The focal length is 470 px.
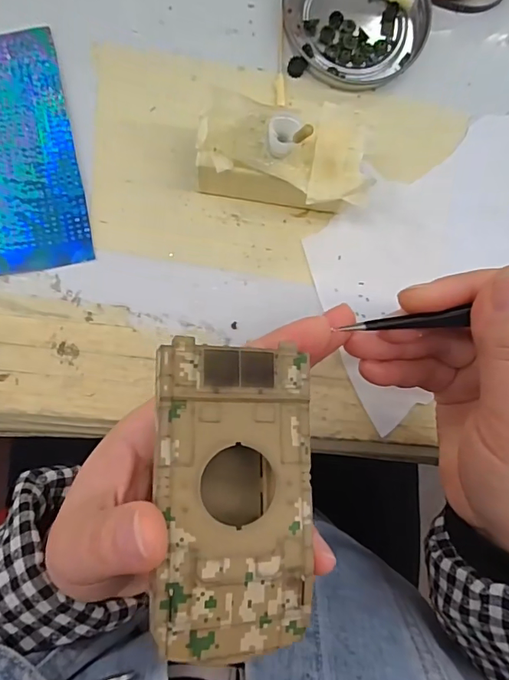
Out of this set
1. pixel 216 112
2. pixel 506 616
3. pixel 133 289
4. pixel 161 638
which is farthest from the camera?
pixel 133 289

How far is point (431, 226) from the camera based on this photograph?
26.3 cm

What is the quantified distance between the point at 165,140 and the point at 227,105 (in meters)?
0.05

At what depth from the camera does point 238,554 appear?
0.14 m

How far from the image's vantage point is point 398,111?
26.9cm

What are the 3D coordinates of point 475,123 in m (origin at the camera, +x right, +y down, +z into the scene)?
(0.125, -0.121, 0.272)

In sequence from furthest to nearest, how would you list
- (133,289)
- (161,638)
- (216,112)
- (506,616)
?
(133,289) → (216,112) → (506,616) → (161,638)

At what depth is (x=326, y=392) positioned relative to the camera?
0.826 feet

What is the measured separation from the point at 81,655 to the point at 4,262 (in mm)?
190

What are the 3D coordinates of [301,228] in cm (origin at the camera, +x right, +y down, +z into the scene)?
(2.6, -6.0, 25.8)

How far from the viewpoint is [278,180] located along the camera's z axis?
0.747ft

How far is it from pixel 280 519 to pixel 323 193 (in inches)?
5.91

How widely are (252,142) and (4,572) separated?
21.7 centimetres

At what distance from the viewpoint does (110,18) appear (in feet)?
0.85

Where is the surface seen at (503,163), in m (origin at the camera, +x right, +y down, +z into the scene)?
(0.141, -0.099, 0.272)

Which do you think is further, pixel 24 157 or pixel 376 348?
pixel 24 157

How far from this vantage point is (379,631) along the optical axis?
0.717ft

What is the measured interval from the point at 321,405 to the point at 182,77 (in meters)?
0.19

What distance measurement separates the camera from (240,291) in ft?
0.83

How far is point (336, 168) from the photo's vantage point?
228mm

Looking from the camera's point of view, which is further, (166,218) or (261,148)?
(166,218)

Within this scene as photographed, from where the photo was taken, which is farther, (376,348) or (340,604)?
(340,604)

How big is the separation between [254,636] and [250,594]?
0.01 meters
